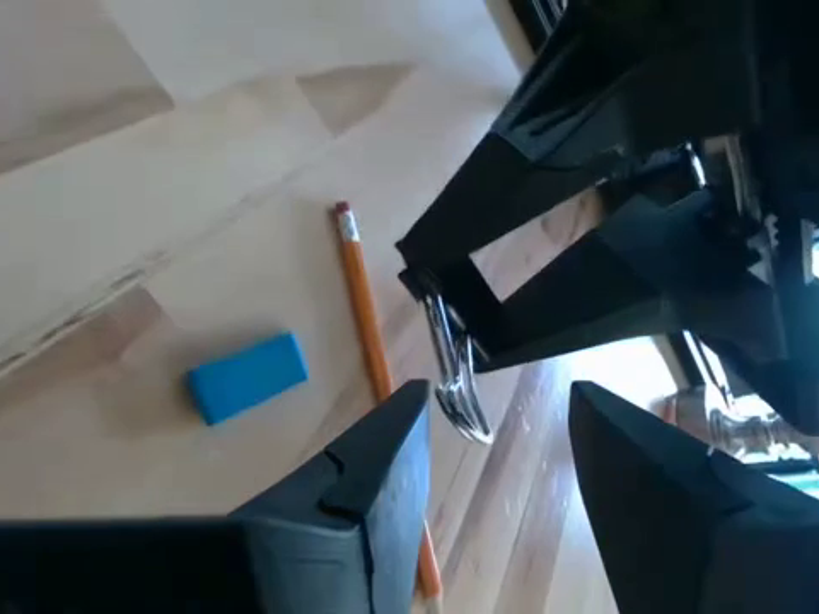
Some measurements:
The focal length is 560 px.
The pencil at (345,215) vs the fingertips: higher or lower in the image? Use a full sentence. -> In the image, the pencil at (345,215) appears higher than the fingertips.
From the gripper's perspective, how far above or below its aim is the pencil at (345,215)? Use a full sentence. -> The up/down move of the end effector in its own frame that lines it up with the pencil at (345,215) is 0.6 cm up.
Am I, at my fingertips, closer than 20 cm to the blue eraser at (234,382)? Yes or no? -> yes
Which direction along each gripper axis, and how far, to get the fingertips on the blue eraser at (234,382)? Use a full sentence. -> The fingertips will meet the blue eraser at (234,382) after a gripper-frame move of 8.4 cm left, 3.1 cm down and 6.6 cm forward.
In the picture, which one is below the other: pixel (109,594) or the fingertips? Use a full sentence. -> In the picture, pixel (109,594) is below the fingertips.
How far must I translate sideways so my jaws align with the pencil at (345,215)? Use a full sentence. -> The side-to-side move that centers the gripper on the pencil at (345,215) is 6.1 cm left.
